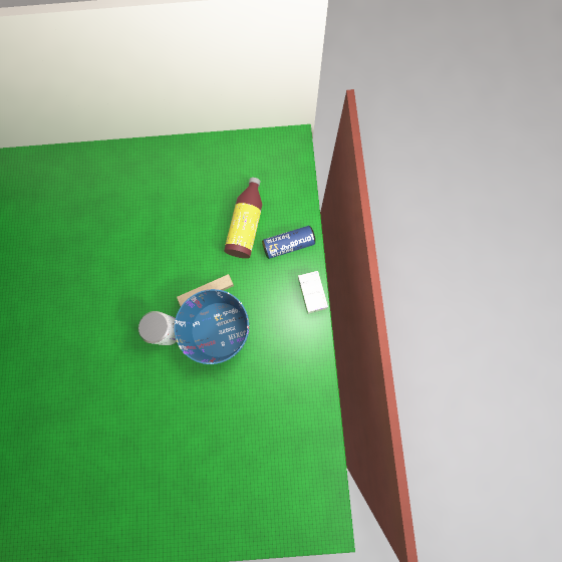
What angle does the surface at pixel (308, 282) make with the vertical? about 90 deg
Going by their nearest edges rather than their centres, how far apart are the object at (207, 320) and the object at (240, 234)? about 113 mm
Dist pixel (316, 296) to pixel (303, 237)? about 155 mm
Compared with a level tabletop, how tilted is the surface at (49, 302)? about 0 deg
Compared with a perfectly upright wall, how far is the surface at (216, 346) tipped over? about 90 deg
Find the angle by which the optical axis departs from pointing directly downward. about 12 deg
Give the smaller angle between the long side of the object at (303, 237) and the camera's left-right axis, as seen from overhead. about 18 deg
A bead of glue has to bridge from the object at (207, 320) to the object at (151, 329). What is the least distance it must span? about 9 mm
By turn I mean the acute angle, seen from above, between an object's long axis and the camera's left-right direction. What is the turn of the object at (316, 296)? about 76 deg
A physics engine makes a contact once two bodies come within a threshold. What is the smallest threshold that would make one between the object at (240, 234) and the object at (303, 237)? about 20 mm
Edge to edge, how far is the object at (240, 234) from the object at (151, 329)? about 210 mm
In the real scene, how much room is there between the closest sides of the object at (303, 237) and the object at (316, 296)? about 69 mm
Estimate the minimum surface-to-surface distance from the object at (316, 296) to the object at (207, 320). about 147 mm
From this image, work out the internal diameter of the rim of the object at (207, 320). about 166 mm
